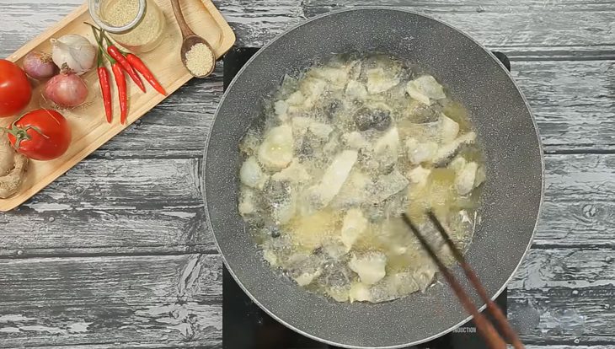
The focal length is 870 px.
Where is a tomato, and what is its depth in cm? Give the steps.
Position in the image: (40, 134)
Edge pixels: (8, 135), (70, 134)
Size in the image = sqrt((70 - 8)^2 + (135 - 134)^2) = 62 px
Physical size ≈ 6.0 cm
Depth = focal length * physical size / size in the image = 870 * 6.0 / 62 = 84.2 cm
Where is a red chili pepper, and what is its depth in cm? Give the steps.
Position in the image: (116, 76)
Edge pixels: (91, 24), (125, 121)
Size in the image = sqrt((125 - 91)^2 + (121 - 24)^2) = 103 px
Physical size ≈ 10.5 cm
Depth = focal length * physical size / size in the image = 870 * 10.5 / 103 = 88.7 cm
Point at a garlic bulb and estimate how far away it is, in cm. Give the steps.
Position in the image: (73, 53)
Edge pixels: (51, 43), (95, 62)
Size in the image = sqrt((95 - 51)^2 + (62 - 43)^2) = 48 px
Physical size ≈ 4.8 cm
Depth = focal length * physical size / size in the image = 870 * 4.8 / 48 = 87.0 cm
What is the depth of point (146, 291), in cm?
91.5
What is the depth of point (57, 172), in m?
0.90
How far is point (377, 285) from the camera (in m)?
0.85
